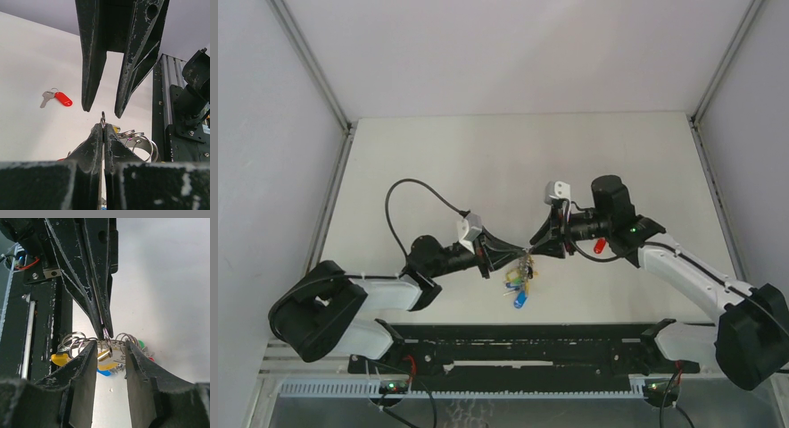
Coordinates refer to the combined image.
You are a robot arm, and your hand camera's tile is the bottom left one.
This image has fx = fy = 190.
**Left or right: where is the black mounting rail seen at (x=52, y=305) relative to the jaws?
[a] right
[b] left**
[b] left

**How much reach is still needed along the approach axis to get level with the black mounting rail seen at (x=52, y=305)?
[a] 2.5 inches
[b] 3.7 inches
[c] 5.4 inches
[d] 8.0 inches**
[d] 8.0 inches

